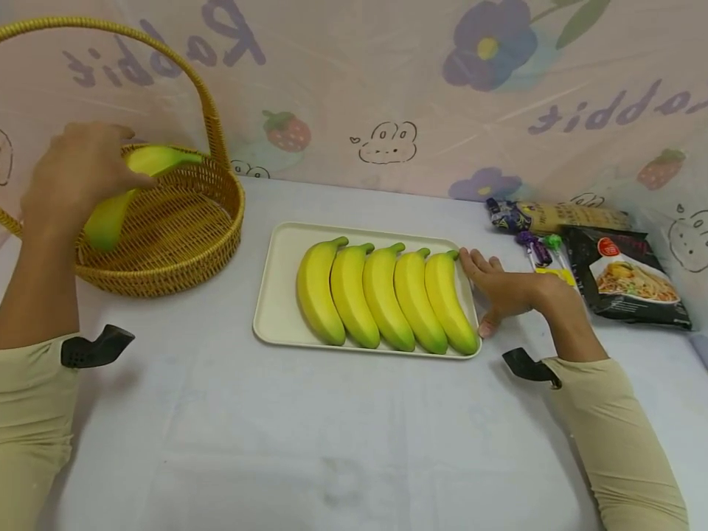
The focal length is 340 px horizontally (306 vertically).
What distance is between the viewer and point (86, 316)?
0.414 meters

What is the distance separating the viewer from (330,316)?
0.429m

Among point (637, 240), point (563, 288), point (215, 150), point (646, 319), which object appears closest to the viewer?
point (563, 288)

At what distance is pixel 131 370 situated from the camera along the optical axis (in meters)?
0.381

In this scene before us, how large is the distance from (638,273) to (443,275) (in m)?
0.301

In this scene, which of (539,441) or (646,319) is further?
(646,319)

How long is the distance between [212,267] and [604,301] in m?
0.555

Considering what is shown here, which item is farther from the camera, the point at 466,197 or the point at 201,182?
the point at 466,197

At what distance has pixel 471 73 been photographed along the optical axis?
0.438 metres

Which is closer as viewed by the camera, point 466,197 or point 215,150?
point 215,150

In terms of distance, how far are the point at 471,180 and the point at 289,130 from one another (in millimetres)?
321

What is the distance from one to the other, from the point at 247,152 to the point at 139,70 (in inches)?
7.04

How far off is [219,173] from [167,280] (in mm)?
201

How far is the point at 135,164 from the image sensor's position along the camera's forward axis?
0.387 meters

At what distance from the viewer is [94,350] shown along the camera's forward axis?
0.282 m

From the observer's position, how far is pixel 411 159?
1.850ft

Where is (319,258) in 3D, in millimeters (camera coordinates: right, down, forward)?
(-47, -10, 470)

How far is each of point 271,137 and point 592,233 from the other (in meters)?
0.537

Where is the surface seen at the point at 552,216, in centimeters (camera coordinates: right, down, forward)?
(33.9, -9.3, 60.8)

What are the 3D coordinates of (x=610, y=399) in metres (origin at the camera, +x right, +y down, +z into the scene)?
(0.255, 0.148, 0.357)

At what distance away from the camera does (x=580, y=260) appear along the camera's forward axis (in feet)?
1.898

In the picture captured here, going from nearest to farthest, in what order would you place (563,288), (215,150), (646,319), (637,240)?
1. (563,288)
2. (215,150)
3. (646,319)
4. (637,240)

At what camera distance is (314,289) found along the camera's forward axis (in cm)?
44.0
